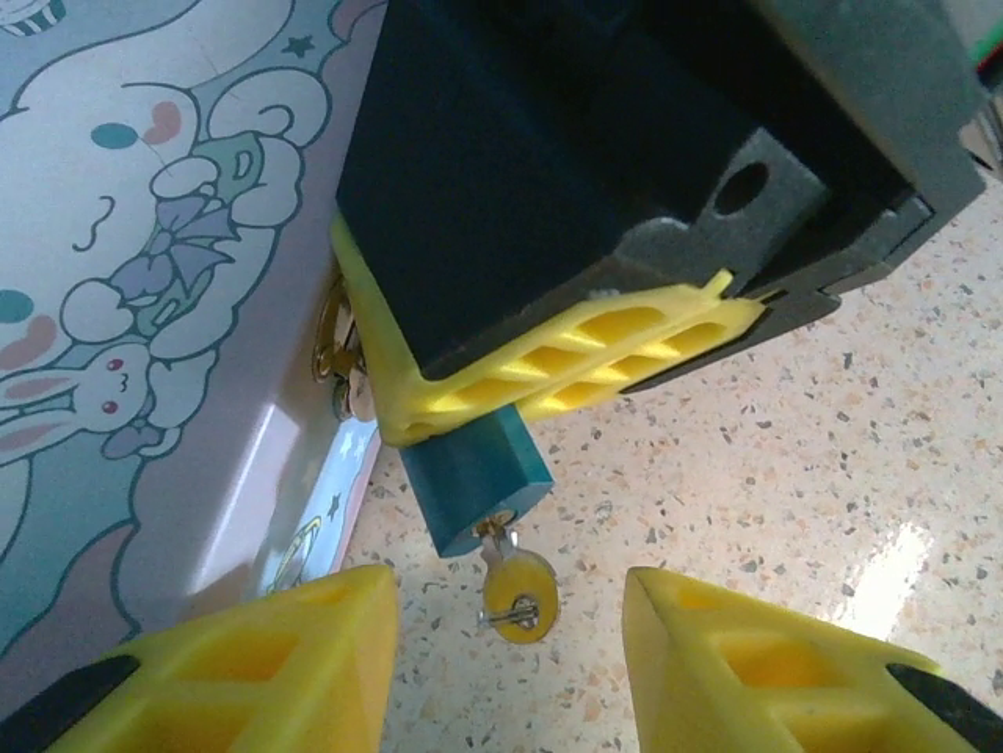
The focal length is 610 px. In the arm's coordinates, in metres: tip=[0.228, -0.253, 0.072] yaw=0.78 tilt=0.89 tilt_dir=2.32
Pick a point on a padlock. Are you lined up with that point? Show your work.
Padlock: pixel (478, 487)
Spot straight below the gripper: (509, 601)
Offset right in the picture: about -0.005 m
Offset up in the picture: about 0.016 m
Picture right, in the arm's axes = (cos(yaw), sin(yaw)) = (cos(0.78), sin(0.78)) = (0.711, 0.703)
Picture up, in the arm's axes = (-sin(yaw), cos(yaw)) = (-0.703, 0.711)
Move = offset right * picture right + offset up * picture up = -0.005 * (0.711, 0.703) + 0.016 * (-0.703, 0.711) = (-0.015, 0.008) m
Goal = tip + move = (0.228, -0.253) + (-0.015, 0.008) = (0.213, -0.245) m
Length of the move = sqrt((-0.015)^2 + 0.008^2) = 0.017 m
Lined up (within 0.02 m)? 0.017 < 0.02, so yes
